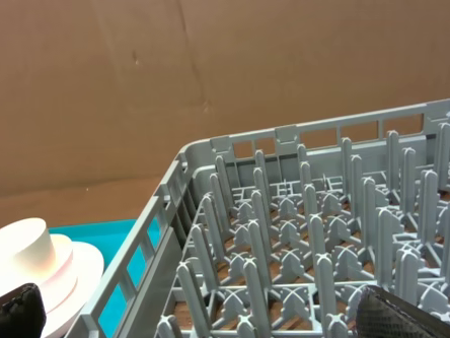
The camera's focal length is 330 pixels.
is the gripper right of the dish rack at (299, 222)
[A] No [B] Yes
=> A
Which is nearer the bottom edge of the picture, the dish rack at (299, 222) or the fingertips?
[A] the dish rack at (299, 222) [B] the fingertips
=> B
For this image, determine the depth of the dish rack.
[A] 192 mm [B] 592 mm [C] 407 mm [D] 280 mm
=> C
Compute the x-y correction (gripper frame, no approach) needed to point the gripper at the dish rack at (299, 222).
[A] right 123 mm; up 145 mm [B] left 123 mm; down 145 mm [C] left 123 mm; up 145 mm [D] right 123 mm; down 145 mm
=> D
